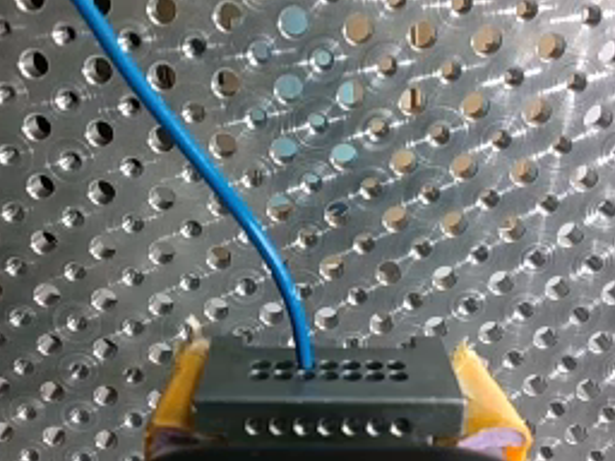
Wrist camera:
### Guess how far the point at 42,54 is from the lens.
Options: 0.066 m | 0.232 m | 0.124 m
0.232 m

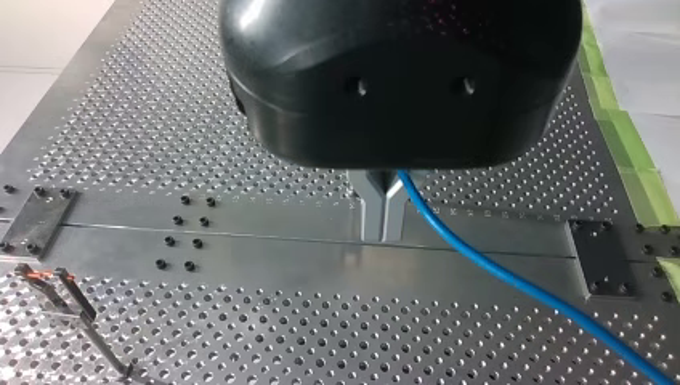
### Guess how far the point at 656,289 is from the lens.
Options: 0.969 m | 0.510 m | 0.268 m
0.510 m

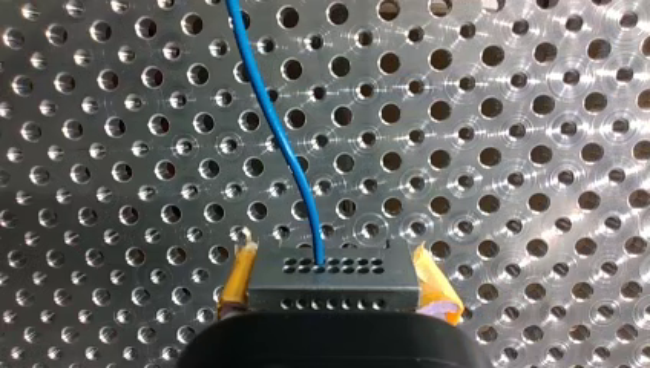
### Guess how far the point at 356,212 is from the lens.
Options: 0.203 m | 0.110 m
0.203 m

